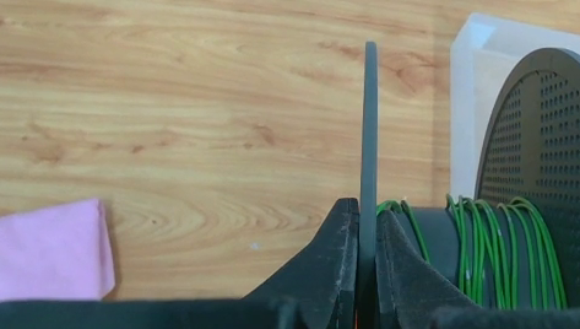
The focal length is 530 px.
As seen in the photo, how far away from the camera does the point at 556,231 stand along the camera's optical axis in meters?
0.150

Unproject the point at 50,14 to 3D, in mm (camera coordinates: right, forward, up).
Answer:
(-225, 538, 144)

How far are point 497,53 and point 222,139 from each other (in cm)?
31.9

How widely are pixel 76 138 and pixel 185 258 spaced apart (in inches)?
5.71

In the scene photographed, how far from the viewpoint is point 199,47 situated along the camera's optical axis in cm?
54.0

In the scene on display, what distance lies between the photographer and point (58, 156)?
48.6cm

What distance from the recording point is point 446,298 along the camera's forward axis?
8.2cm

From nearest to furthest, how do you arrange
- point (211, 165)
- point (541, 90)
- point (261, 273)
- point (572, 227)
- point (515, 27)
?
point (572, 227) → point (541, 90) → point (261, 273) → point (211, 165) → point (515, 27)

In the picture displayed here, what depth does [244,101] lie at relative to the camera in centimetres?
52.2

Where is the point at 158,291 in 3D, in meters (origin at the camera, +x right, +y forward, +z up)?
(-0.104, 0.451, -0.103)

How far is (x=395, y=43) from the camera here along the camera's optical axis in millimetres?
566

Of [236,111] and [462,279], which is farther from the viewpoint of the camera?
[236,111]

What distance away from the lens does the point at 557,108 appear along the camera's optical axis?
0.510 feet

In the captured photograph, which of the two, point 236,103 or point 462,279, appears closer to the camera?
point 462,279

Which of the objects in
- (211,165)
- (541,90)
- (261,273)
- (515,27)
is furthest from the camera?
(515,27)

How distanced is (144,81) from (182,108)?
4.5cm

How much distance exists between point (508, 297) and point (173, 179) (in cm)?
37.8

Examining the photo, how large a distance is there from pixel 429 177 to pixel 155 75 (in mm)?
281

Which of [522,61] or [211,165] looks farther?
[211,165]

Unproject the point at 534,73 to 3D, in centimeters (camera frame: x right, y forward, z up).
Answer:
(8.6, 17.7, 3.2)

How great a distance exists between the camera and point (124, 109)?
0.507 meters

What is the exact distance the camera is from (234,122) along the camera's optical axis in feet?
1.683

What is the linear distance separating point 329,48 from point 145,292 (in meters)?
0.294
